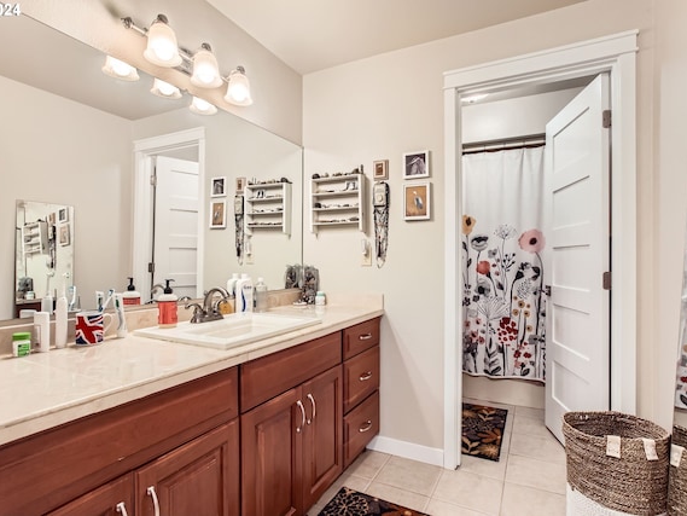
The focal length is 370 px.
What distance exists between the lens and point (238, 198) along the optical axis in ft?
7.21

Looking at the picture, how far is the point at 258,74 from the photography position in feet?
7.50

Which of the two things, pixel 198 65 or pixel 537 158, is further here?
pixel 537 158

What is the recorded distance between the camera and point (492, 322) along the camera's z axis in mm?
3114

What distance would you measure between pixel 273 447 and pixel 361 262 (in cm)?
126

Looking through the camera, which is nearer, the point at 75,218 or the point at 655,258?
the point at 75,218

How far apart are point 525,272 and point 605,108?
1431 mm

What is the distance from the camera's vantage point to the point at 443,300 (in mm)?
2168

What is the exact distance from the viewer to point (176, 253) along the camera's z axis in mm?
1859

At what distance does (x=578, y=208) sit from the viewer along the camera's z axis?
219cm

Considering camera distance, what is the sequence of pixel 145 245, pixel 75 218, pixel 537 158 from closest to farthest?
pixel 75 218 < pixel 145 245 < pixel 537 158

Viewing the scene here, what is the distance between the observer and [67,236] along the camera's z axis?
1422mm

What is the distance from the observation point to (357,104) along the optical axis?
2.45 metres

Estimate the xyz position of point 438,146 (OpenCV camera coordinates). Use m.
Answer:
(0.56, -0.65, 2.19)

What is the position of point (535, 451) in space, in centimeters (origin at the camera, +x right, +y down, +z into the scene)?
(120, 121, 231)

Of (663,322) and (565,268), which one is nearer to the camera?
(663,322)

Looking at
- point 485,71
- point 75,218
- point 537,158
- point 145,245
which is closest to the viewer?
point 75,218

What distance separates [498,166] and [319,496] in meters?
2.71

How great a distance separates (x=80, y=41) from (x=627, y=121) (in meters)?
2.38

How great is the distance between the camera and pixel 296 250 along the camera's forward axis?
8.50 feet

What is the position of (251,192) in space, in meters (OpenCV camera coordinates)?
(-0.56, -0.40, 2.30)

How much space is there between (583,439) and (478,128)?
249cm

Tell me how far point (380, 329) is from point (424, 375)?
375 millimetres
